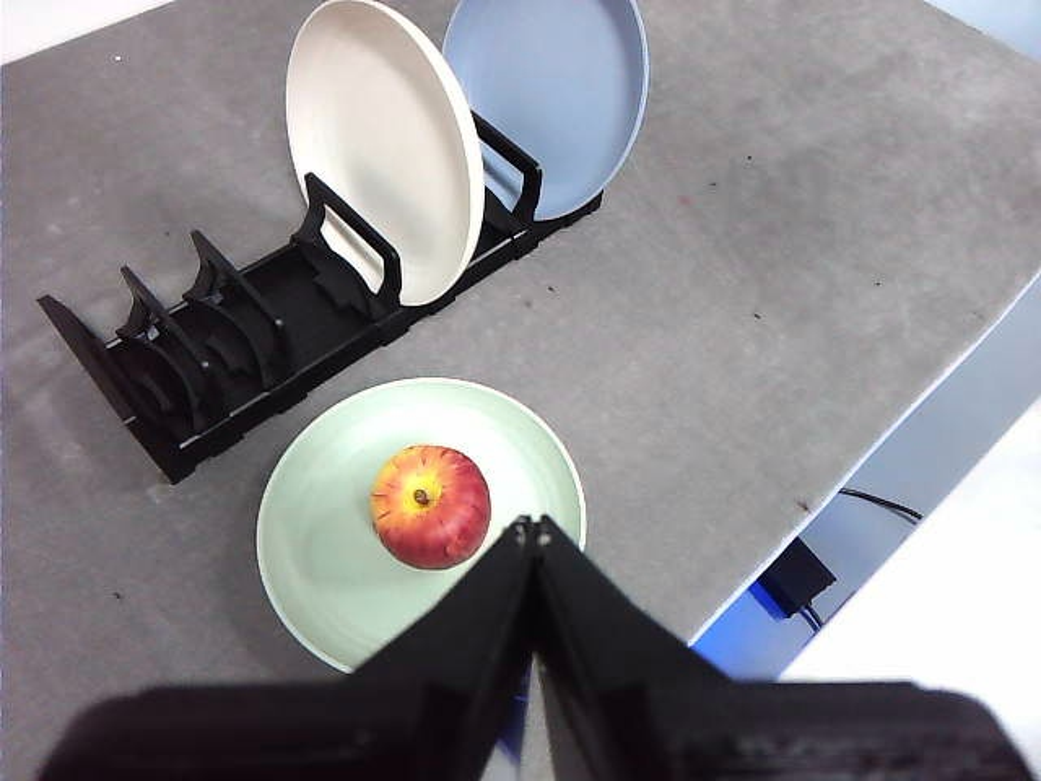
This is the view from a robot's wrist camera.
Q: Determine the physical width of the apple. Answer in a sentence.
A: I'd say 6.9 cm.
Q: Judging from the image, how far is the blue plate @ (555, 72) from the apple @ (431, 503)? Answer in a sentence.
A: I'd say 35.2 cm.
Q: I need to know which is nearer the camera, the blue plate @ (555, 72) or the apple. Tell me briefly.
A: Should be the apple.
